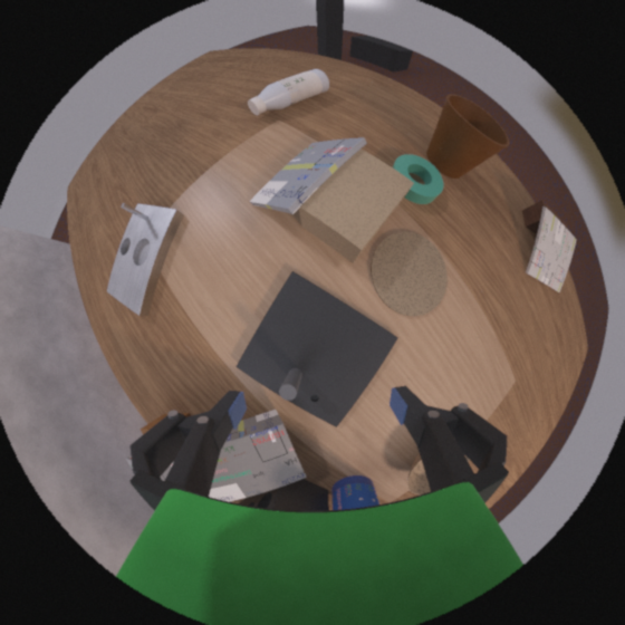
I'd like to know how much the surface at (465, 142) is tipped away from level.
Around 82 degrees.
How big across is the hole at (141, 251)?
Around 0.04 meters.
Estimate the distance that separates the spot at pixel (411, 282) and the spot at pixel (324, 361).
Around 0.12 meters.
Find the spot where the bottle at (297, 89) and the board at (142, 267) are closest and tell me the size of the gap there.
Around 0.18 meters.
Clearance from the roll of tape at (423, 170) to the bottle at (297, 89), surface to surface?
Around 0.18 meters.
